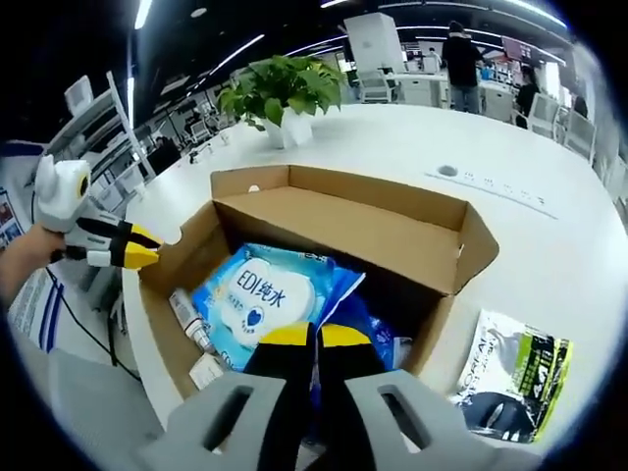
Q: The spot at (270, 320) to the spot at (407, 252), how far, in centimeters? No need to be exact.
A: 11
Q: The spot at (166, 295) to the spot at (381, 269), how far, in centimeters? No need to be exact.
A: 28
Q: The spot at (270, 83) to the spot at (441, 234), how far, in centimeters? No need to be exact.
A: 51
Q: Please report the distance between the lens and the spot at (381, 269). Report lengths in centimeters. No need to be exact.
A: 13
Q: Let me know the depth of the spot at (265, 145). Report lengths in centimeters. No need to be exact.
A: 70
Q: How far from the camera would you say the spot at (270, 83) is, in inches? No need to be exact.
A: 17
